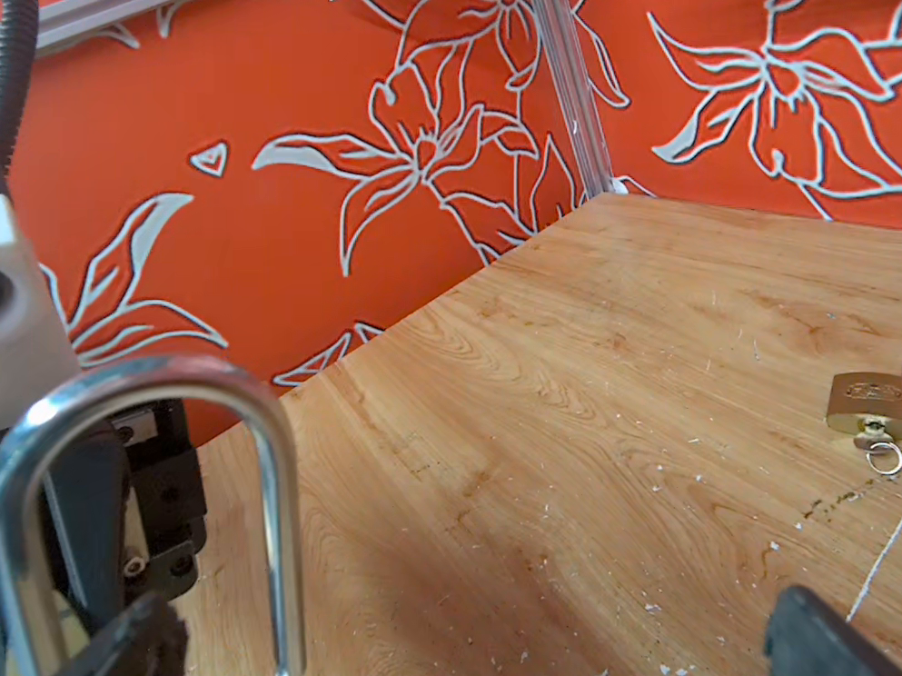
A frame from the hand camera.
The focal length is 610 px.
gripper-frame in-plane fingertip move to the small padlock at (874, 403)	25.0 centimetres right, 15.2 centimetres down
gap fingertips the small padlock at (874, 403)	37.7 centimetres
